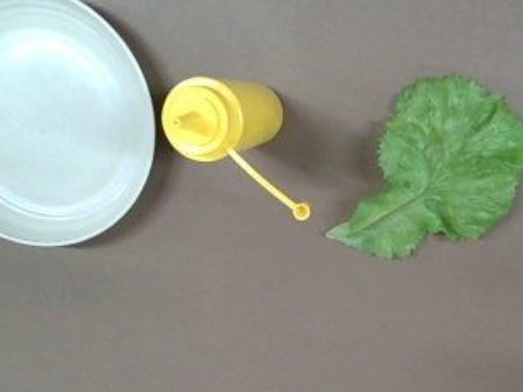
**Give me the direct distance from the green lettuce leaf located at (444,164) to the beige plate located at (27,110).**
33.2 cm

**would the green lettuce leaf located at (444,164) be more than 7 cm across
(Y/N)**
Y

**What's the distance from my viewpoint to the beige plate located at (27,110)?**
51.2 cm

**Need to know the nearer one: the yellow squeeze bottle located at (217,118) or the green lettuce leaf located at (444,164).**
the yellow squeeze bottle

